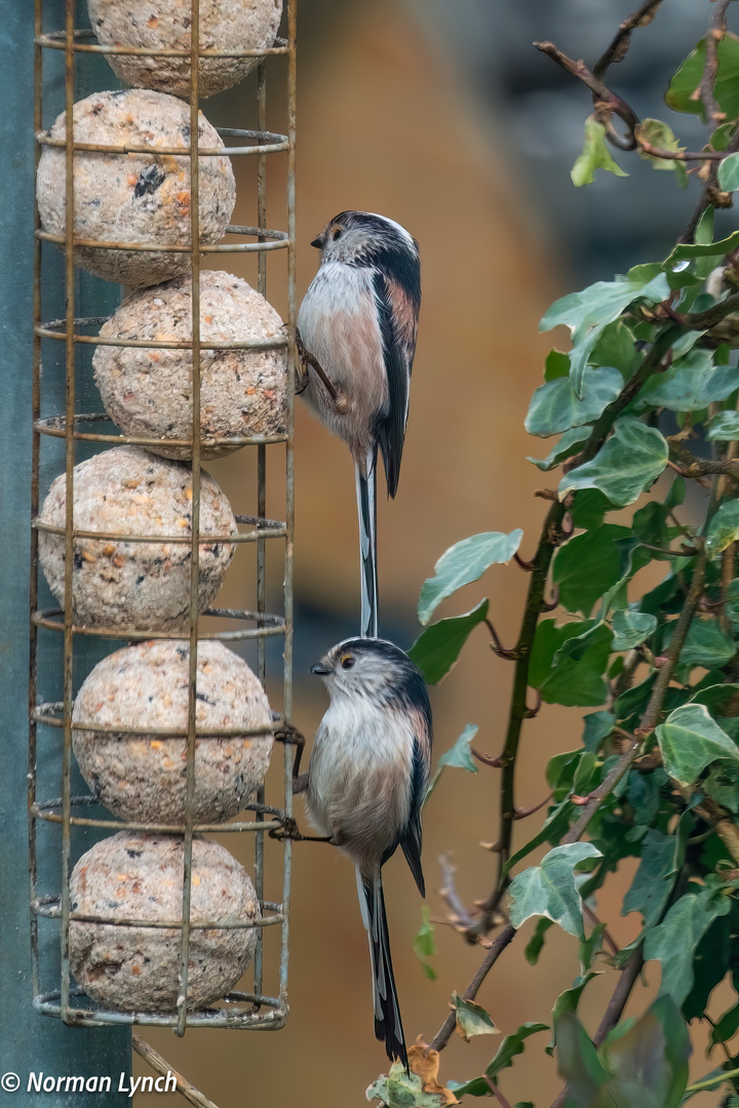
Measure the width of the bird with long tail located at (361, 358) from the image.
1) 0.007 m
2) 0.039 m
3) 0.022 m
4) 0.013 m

2

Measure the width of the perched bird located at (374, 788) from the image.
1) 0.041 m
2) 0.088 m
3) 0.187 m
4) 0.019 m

1

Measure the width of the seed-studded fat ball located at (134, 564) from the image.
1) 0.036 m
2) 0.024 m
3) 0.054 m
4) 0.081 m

3

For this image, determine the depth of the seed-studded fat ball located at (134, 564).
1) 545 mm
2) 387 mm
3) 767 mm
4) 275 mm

1

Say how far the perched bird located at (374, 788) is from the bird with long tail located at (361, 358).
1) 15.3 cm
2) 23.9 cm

1

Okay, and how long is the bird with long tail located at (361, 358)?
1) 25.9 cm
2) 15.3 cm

2

